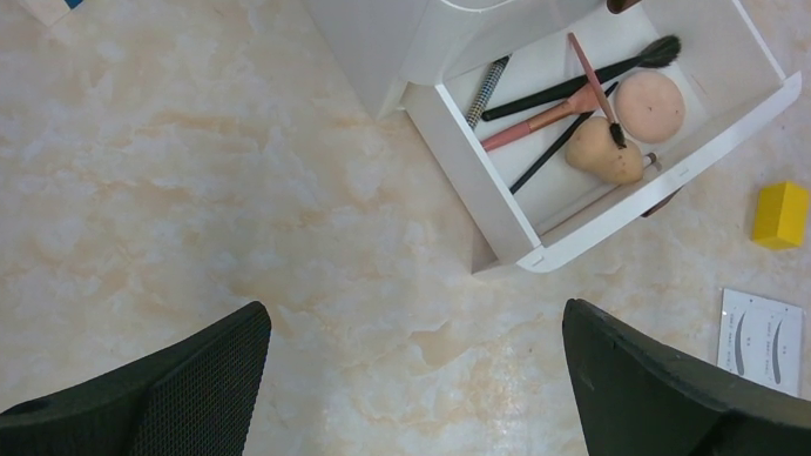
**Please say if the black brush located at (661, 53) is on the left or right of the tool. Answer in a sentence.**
Compared with the jaws, the black brush located at (661, 53) is off to the right.

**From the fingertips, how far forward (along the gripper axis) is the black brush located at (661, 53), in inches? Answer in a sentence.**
Depth-wise, along the approach, the black brush located at (661, 53) lies in front of the fingers by 11.4 in.

